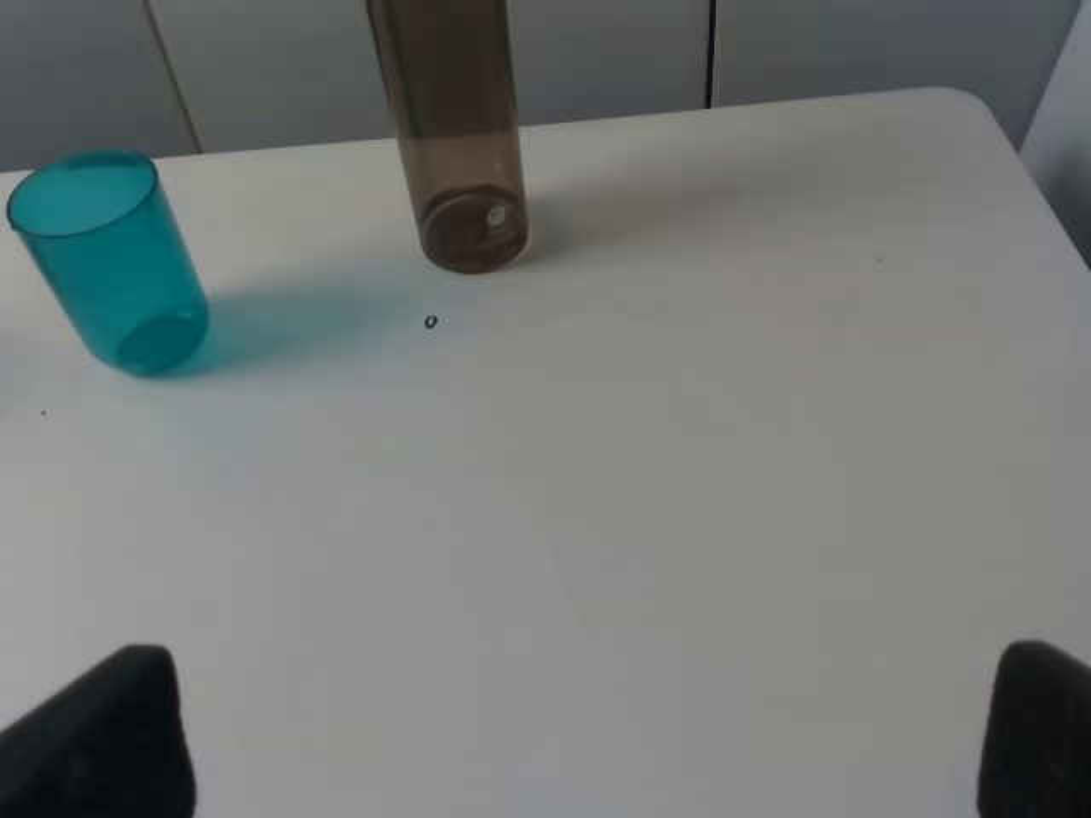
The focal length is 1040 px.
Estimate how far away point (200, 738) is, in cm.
32.8
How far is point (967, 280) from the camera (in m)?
0.456
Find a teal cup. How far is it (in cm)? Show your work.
Location: (115, 259)
Edges: (69, 159), (152, 376)
Apparent size = sqrt((152 - 69)^2 + (376 - 159)^2) = 232 px
Actual size: about 9.2 cm
Depth = focal length * actual size / apparent size = 1040 * 9.2 / 232 = 41.2 cm
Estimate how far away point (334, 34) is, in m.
0.636
